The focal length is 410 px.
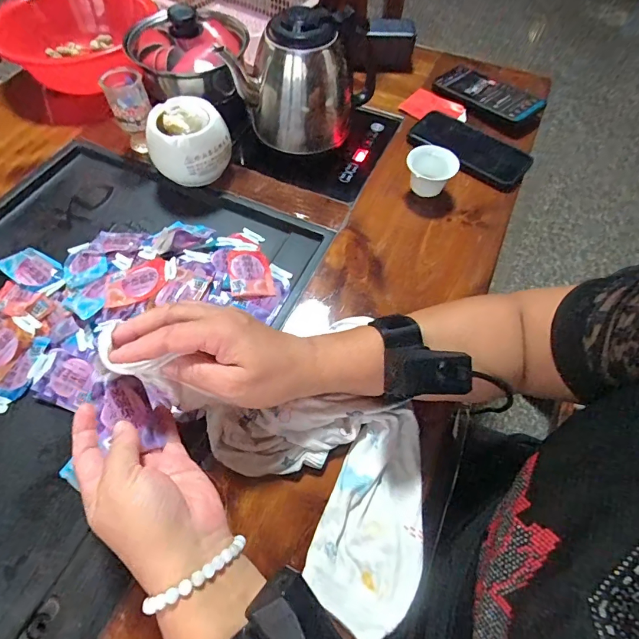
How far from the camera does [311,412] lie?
341 mm

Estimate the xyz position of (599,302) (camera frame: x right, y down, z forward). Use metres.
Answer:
(0.208, -0.013, 0.301)

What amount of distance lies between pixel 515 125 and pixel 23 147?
69.3 cm

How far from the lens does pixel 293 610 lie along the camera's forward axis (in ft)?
0.703

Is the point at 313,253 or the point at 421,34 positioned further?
the point at 421,34

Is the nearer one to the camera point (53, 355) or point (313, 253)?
point (53, 355)

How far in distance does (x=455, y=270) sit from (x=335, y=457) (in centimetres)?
25.5

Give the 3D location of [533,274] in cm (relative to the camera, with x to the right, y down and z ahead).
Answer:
(77.0, -16.0, 145.7)

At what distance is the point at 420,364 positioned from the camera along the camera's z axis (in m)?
0.321

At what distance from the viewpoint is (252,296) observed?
17.26 inches

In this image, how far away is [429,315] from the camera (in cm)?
37.2

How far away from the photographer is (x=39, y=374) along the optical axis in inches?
15.58

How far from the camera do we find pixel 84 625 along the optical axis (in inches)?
12.01

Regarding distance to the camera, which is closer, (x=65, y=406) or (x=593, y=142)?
(x=65, y=406)

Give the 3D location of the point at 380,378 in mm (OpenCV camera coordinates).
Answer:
(49, 47, 326)

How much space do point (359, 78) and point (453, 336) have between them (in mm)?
542

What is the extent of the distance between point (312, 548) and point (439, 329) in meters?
0.208

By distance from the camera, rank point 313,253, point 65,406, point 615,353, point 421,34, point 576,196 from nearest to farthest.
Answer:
point 615,353 → point 65,406 → point 313,253 → point 421,34 → point 576,196

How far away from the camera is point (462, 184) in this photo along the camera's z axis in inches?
21.57

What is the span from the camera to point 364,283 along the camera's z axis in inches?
17.90

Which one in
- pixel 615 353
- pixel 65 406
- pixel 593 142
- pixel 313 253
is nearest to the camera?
pixel 615 353

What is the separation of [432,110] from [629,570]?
0.617 meters

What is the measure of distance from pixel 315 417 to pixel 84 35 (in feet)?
2.336
